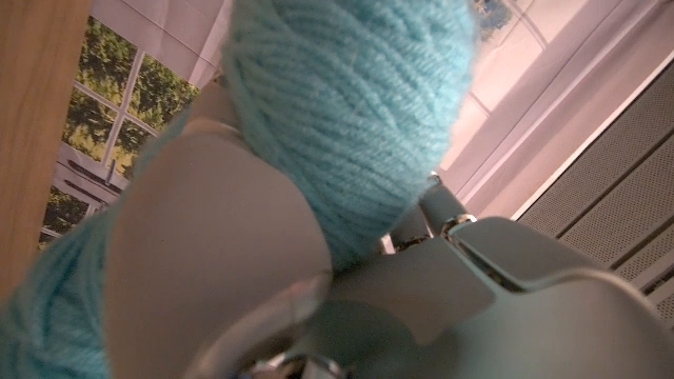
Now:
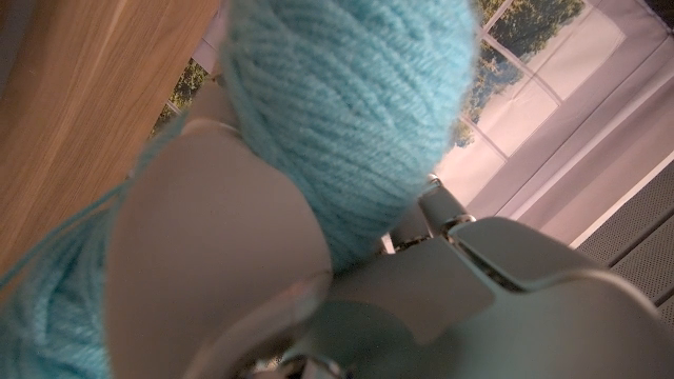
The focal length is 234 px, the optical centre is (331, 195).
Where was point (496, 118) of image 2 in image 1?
[481, 70]
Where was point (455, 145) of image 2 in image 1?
hidden
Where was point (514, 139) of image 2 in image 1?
[497, 92]
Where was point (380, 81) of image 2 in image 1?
moved
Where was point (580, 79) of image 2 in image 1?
[567, 16]
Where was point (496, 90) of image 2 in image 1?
[483, 36]
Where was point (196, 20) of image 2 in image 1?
out of view
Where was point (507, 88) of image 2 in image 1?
[494, 34]
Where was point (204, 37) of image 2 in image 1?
out of view
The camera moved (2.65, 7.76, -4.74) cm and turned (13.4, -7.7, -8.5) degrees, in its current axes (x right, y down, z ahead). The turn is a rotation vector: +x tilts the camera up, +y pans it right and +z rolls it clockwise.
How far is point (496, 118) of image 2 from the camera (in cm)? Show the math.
Match in image 1: (481, 70)
Lens distortion: small, but non-square pixels can throw off triangulation
Estimated depth ≈ 47.5 cm
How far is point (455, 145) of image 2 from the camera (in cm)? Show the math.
Match in image 1: hidden, so can't triangulate
Estimated depth ≈ 49.4 cm
